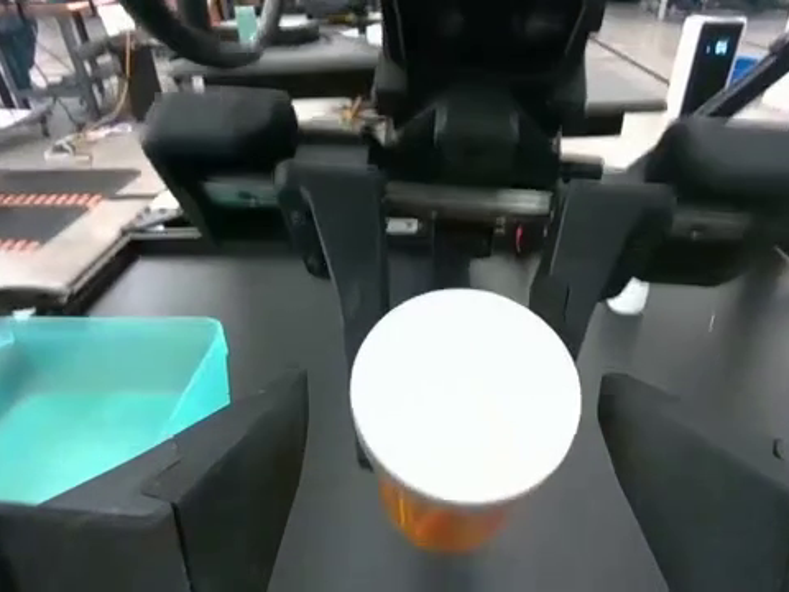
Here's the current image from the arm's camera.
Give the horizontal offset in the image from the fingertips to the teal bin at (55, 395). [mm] About 284 mm to the left.
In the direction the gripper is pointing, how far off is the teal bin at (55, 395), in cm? 25.9 cm more.
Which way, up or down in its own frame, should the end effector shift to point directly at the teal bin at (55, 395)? You'd move down.
